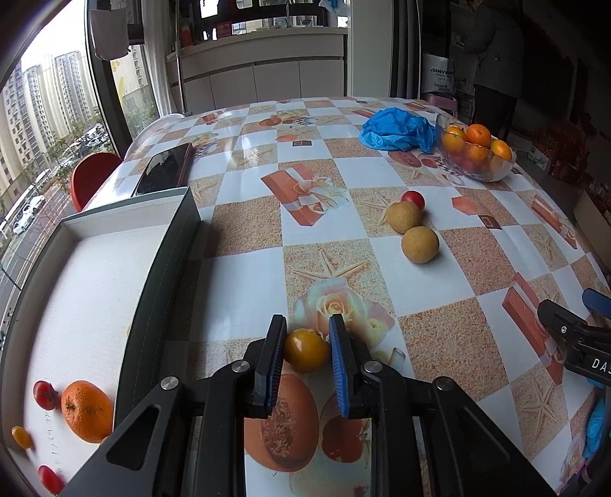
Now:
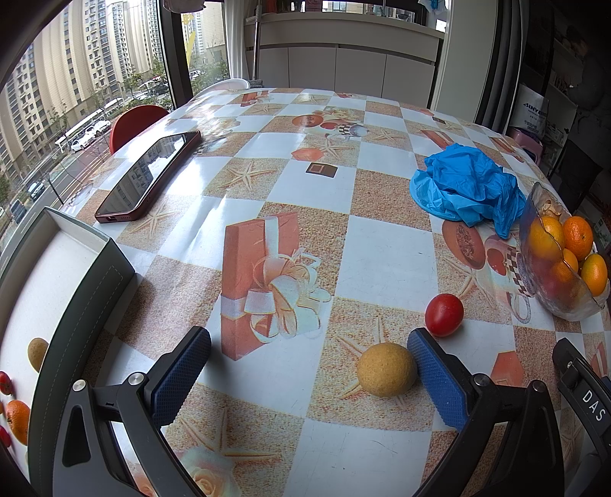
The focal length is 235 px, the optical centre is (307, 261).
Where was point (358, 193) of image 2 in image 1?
[331, 149]
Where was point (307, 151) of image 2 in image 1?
[285, 137]
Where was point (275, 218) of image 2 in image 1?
[290, 168]
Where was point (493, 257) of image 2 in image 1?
[425, 162]
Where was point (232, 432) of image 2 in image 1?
[333, 261]
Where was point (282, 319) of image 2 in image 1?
[326, 203]
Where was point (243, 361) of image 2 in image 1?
[316, 225]
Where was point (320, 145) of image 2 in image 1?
[291, 133]
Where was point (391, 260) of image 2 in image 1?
[367, 171]
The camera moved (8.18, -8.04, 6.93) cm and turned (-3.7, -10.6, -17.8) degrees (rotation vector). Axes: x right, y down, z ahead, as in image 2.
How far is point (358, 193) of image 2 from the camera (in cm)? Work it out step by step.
In image 1: (331, 149)
Lens distortion: too large to triangulate
Depth: about 18.1 cm
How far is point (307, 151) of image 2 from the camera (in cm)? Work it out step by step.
In image 1: (285, 137)
Lens distortion: too large to triangulate
Depth: about 22.2 cm
